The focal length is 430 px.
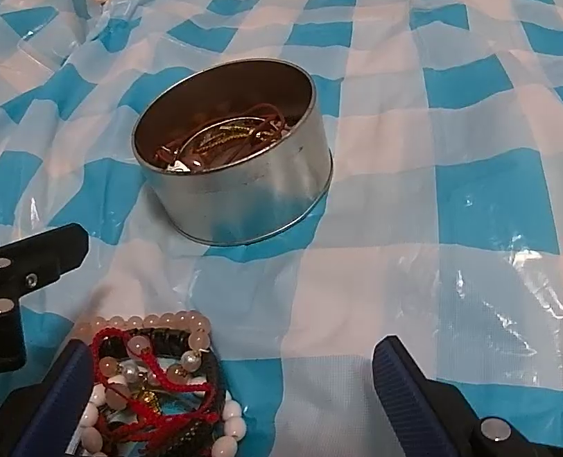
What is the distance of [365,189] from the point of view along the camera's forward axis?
8.06 inches

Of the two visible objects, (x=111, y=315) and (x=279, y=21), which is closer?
(x=111, y=315)

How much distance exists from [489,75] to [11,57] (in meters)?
0.457

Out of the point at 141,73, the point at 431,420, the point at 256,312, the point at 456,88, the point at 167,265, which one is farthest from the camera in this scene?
the point at 141,73

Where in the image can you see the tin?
(232,159)

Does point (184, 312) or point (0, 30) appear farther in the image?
point (0, 30)

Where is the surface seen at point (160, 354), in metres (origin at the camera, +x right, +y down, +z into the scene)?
(-0.048, 0.051, 0.163)

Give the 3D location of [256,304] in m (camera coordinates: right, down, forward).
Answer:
(-0.010, 0.031, 0.173)

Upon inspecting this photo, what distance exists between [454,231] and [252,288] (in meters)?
0.088

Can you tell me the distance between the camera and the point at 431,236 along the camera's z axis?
0.166 meters

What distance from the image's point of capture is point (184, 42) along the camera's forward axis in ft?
1.152

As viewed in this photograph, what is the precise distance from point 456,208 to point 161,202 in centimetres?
14.2

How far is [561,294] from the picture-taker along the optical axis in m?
0.139

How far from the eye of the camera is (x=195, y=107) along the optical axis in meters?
0.245

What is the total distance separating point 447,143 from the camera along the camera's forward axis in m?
0.207

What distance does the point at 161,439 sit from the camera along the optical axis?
125 mm

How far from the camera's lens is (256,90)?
24.1 cm

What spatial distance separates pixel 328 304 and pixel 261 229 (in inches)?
2.32
